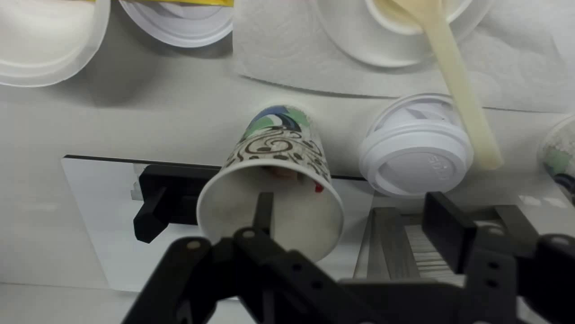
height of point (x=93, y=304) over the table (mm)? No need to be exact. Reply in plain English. Its height is 19 millimeters.
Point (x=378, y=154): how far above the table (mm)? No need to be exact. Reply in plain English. Its height is 30 millimeters.
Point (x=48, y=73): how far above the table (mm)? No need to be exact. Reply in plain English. It's 50 millimeters up.
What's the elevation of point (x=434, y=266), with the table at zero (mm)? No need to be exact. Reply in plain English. It's 67 millimeters up.
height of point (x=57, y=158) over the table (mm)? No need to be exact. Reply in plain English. Its height is 0 millimeters.
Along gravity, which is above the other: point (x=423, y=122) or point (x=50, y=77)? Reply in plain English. It's point (x=50, y=77).
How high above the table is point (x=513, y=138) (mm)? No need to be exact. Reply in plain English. It's 0 millimeters up.
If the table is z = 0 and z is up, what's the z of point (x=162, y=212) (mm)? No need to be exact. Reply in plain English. It's 42 millimeters up.
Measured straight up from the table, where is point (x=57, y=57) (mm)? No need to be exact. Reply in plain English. It's 40 millimeters up.
